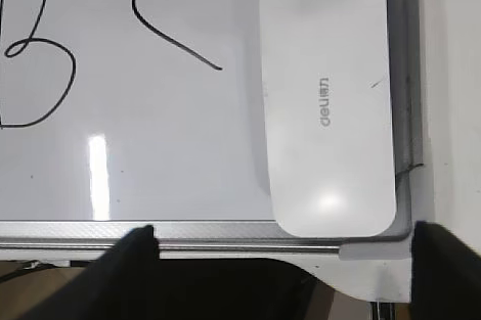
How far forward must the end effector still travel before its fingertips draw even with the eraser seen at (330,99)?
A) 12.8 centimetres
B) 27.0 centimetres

A

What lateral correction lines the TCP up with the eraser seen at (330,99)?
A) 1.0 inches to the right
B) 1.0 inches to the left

A

